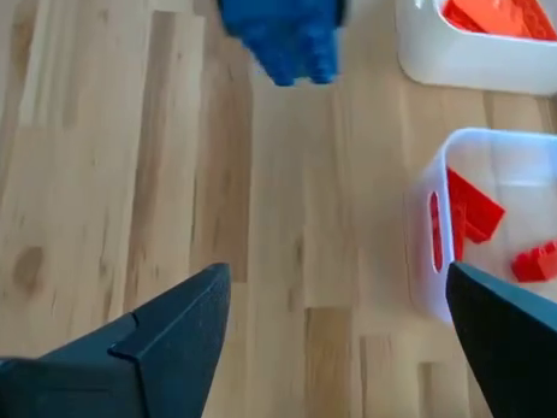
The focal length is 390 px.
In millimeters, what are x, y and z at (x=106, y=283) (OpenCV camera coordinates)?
(-123, 54, 288)

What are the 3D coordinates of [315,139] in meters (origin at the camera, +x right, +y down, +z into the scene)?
(0.033, -0.060, 0.335)

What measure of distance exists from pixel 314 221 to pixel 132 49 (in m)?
0.21

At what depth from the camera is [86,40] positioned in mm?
329

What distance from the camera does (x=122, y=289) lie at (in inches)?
11.36

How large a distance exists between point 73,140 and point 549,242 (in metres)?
0.39

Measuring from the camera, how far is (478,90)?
37.0 cm

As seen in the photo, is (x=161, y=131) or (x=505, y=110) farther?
(x=505, y=110)

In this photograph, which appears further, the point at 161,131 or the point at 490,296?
the point at 161,131

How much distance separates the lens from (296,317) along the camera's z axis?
0.30 m

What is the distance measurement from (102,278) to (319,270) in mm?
160

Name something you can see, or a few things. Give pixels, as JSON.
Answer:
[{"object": "held block", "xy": [279, 37]}]

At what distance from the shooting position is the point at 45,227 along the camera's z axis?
0.29 metres

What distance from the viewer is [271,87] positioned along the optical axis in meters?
0.34

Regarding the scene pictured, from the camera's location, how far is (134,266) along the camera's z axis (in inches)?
11.53

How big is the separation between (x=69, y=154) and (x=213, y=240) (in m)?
0.13

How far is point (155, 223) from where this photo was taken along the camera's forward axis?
0.30 m

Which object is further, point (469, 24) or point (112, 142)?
point (469, 24)
